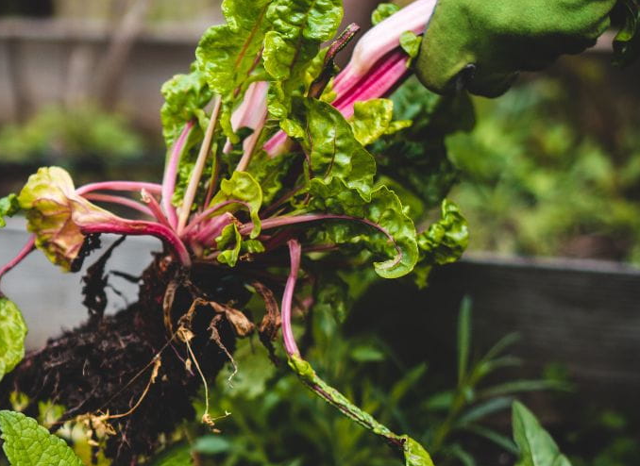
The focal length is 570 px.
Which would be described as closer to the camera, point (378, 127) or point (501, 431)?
point (378, 127)

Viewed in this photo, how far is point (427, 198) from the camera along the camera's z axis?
101 cm

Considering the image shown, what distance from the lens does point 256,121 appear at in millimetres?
847

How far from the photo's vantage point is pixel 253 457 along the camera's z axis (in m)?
1.25

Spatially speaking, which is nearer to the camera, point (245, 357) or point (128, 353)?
point (128, 353)

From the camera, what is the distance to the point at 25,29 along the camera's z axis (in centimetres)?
393

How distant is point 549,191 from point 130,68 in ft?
9.57

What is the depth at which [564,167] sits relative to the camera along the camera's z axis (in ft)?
9.29

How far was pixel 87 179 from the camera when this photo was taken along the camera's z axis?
7.93ft

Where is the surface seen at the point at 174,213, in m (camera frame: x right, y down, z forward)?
(-0.21, -0.03, 0.84)

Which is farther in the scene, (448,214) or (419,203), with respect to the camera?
(419,203)

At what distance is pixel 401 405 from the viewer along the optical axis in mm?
1471

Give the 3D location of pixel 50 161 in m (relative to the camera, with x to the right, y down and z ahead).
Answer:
(-1.14, -0.30, 2.39)

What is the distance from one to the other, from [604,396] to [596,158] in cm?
148

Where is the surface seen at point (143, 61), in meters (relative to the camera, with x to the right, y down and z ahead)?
(-1.24, -1.20, 3.98)

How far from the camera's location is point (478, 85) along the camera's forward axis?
2.59ft

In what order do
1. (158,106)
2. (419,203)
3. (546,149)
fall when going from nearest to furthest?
1. (419,203)
2. (546,149)
3. (158,106)

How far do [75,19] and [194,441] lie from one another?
4621 mm

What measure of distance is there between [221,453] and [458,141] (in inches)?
48.0

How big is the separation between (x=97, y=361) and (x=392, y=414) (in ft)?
2.36

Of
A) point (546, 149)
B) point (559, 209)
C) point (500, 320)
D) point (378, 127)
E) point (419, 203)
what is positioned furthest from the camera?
point (546, 149)

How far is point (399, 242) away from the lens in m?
0.73

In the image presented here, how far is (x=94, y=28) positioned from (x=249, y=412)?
3508 mm
